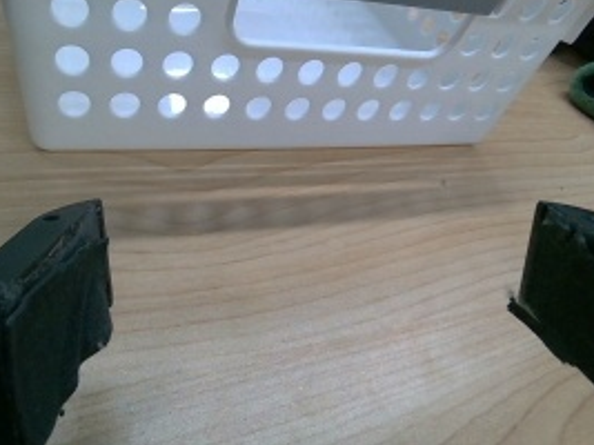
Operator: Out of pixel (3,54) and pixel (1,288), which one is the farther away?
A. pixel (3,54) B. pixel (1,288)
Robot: A
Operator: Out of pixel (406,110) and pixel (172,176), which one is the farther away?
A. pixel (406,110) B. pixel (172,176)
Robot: A
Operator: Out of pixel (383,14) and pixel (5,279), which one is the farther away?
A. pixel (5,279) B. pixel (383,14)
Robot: B
